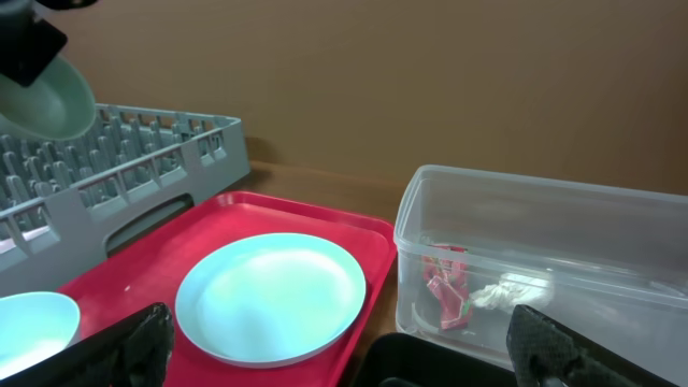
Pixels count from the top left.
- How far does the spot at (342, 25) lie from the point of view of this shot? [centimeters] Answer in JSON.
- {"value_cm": 55.6}
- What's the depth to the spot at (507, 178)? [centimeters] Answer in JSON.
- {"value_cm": 38.9}
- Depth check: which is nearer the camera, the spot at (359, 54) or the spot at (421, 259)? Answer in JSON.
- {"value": "spot at (421, 259)"}
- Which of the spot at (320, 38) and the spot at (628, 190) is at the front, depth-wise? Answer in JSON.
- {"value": "spot at (628, 190)"}
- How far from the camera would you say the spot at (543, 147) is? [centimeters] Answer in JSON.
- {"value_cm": 52.8}
